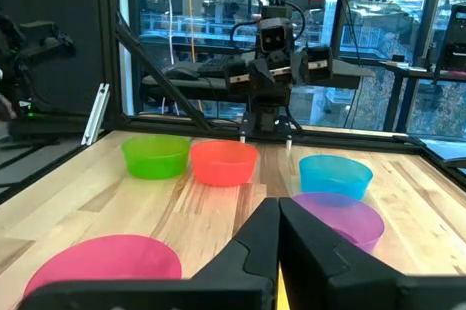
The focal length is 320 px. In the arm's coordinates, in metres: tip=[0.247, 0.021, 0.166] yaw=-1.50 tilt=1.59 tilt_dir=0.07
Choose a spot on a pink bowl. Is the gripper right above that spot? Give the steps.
Pink bowl: pixel (118, 256)
Where the gripper would land: below the picture
Error right in the picture ≈ -0.123 m
Error up in the picture ≈ 0.163 m
Picture right, in the arm's axes = (cos(yaw), sin(yaw)) = (cos(-1.50), sin(-1.50)) = (0.071, -0.997)
Picture up, in the arm's axes = (-sin(yaw), cos(yaw)) = (0.997, 0.071)
Move = error right × picture right + error up × picture up = -0.123 × (0.071, -0.997) + 0.163 × (0.997, 0.071) = (0.154, 0.134) m
Goal = tip + move = (0.247, 0.021) + (0.154, 0.134) = (0.401, 0.155) m
Length of the move = √(0.154² + 0.134²) = 0.204 m
Lined up (within 0.02 m)? 0.204 ≥ 0.02, so no
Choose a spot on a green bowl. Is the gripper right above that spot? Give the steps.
Green bowl: pixel (167, 159)
Where the gripper would land: below the picture
Error right in the picture ≈ -0.133 m
Error up in the picture ≈ 0.401 m
Picture right, in the arm's axes = (cos(yaw), sin(yaw)) = (cos(-1.50), sin(-1.50)) = (0.071, -0.997)
Picture up, in the arm's axes = (-sin(yaw), cos(yaw)) = (0.997, 0.071)
Move = error right × picture right + error up × picture up = -0.133 × (0.071, -0.997) + 0.401 × (0.997, 0.071) = (0.390, 0.161) m
Goal = tip + move = (0.247, 0.021) + (0.390, 0.161) = (0.637, 0.182) m
Length of the move = √(0.390² + 0.161²) = 0.422 m
Lined up (within 0.02 m)? 0.422 ≥ 0.02, so no
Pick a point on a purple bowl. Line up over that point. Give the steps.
Purple bowl: pixel (351, 218)
Where the gripper would land: below the picture
Error right in the picture ≈ 0.139 m
Error up in the picture ≈ 0.280 m
Picture right, in the arm's axes = (cos(yaw), sin(yaw)) = (cos(-1.50), sin(-1.50)) = (0.071, -0.997)
Picture up, in the arm's axes = (-sin(yaw), cos(yaw)) = (0.997, 0.071)
Move = error right × picture right + error up × picture up = 0.139 × (0.071, -0.997) + 0.280 × (0.997, 0.071) = (0.289, -0.119) m
Goal = tip + move = (0.247, 0.021) + (0.289, -0.119) = (0.536, -0.098) m
Length of the move = √(0.289² + (-0.119)²) = 0.313 m
Already lined up (within 0.02 m)? 0.313 ≥ 0.02, so no
